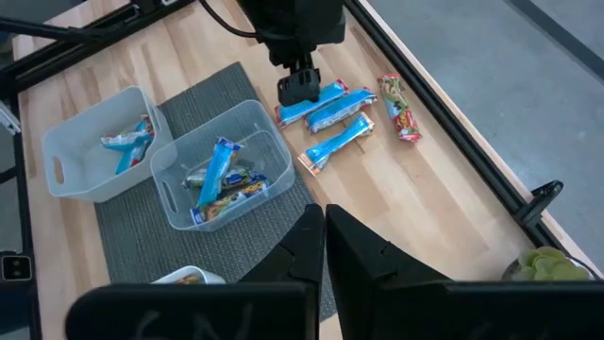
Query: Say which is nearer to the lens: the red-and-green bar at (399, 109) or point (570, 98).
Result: The red-and-green bar at (399, 109)
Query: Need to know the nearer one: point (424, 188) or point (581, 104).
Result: Point (424, 188)
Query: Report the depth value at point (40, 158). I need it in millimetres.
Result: 619 millimetres
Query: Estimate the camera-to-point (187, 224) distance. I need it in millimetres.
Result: 470 millimetres
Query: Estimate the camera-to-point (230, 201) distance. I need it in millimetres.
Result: 470 millimetres
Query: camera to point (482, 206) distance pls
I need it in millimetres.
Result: 440 millimetres
